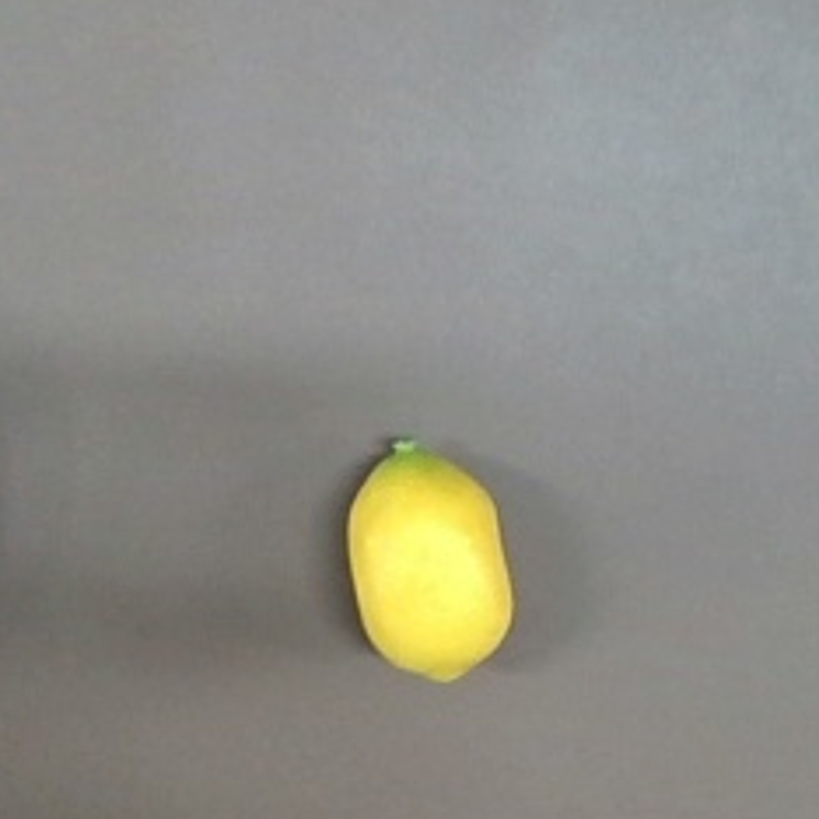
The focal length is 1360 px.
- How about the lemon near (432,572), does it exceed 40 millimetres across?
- yes
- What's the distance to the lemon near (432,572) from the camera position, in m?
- That's 0.492 metres.
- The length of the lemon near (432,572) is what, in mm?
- Around 91 millimetres, longest side.
